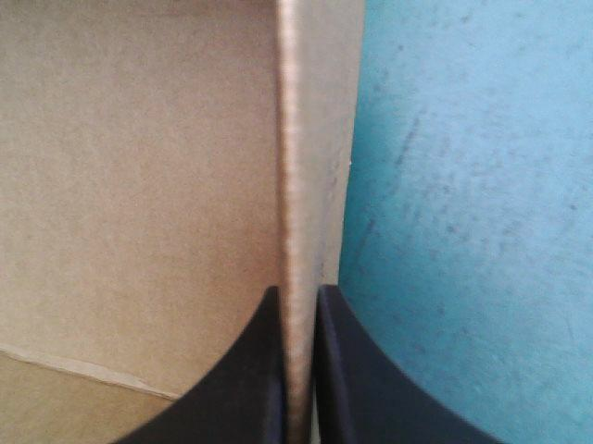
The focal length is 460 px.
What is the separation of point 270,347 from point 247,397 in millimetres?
17

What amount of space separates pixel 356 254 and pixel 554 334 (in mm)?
93

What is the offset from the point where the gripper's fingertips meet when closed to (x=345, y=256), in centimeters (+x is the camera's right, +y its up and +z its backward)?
(2.4, 0.4, -10.8)

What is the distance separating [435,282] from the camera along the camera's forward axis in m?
0.22

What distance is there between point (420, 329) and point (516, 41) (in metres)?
0.14

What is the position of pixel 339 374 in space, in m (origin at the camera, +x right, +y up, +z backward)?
(0.008, -0.030, -0.078)

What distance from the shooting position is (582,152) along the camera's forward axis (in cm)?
20.6

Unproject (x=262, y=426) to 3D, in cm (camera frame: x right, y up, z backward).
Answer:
(-0.4, -3.1, -6.2)

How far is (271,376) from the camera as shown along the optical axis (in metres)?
0.08

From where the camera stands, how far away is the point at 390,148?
229mm

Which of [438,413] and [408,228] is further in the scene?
[408,228]

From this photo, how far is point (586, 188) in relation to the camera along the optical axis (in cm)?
20.5

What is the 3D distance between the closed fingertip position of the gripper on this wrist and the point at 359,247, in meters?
0.11

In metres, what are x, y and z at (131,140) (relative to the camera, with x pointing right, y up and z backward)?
(-0.064, 0.023, -0.179)

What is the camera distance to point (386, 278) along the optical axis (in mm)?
224

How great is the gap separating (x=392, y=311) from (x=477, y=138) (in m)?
0.09

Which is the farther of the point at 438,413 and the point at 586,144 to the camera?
the point at 586,144

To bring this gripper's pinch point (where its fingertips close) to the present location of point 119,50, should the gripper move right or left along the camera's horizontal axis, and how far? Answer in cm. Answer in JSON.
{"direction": "left", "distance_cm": 6.7}

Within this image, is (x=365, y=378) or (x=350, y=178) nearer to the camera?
(x=365, y=378)

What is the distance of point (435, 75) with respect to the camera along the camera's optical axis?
0.743 ft

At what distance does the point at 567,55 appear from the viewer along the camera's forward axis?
0.693 ft

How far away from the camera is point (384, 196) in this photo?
22.8 centimetres

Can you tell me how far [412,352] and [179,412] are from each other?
17.3 cm

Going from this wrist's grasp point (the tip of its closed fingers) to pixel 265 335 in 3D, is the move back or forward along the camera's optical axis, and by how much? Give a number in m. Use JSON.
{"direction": "back", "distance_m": 0.030}

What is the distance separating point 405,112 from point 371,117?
0.02 metres
